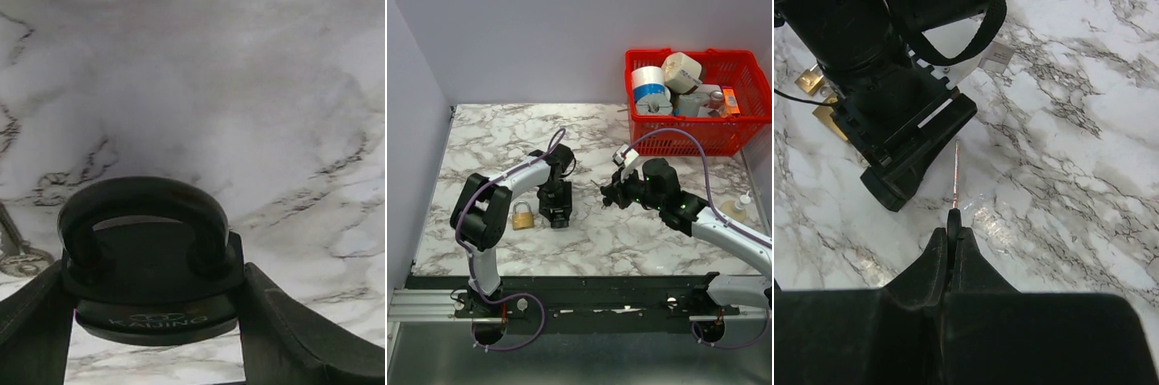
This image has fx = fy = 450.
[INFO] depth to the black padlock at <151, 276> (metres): 0.129
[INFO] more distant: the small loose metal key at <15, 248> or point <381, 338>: point <381, 338>
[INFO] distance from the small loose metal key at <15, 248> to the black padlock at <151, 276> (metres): 0.057
